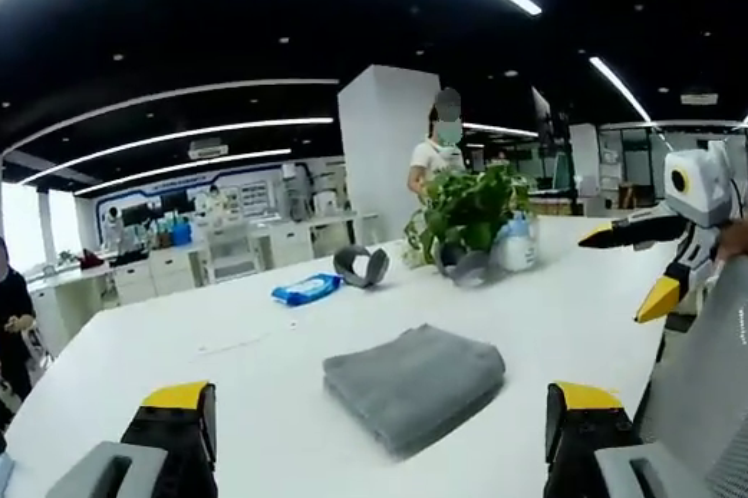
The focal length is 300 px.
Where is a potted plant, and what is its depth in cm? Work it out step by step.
Position in the image: (463, 215)
Endpoints: (425, 262), (504, 165)
Span in the image = sqrt((504 - 425)**2 + (262 - 165)**2) = 125 px
Real span ~ 36.0 cm
Depth = focal length * real span / span in the image = 300 * 36.0 / 125 = 86.4 cm
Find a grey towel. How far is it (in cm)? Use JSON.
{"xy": [411, 388], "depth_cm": 30.9}
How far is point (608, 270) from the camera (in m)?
0.660
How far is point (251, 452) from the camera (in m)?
0.253
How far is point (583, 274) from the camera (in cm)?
66.6
